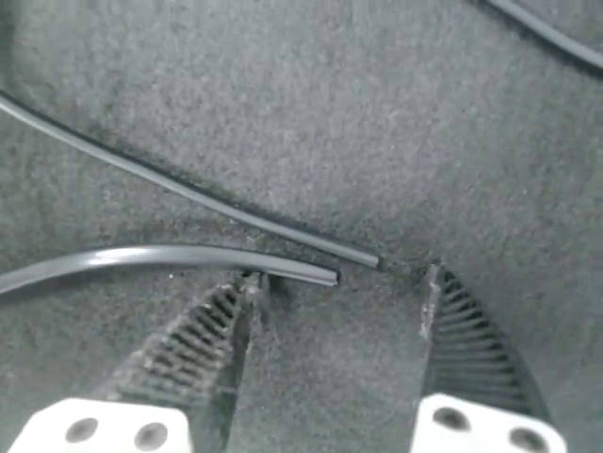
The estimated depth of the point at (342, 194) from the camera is 4.6 inches.
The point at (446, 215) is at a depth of 4.7 inches.
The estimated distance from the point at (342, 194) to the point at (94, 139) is 2.7 inches.
